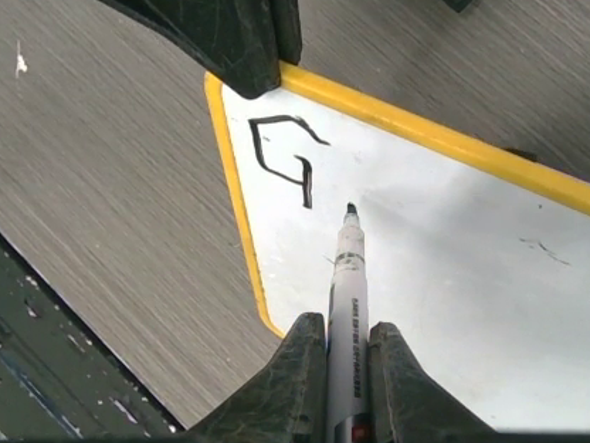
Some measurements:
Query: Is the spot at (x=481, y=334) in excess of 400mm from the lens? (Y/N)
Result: N
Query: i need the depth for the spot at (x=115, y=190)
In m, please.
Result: 0.411m
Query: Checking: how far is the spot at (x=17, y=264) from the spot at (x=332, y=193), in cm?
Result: 31.4cm
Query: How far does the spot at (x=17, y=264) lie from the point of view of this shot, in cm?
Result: 44.1cm
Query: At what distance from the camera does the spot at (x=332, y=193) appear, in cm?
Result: 20.3cm
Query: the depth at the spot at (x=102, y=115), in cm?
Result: 41.1cm
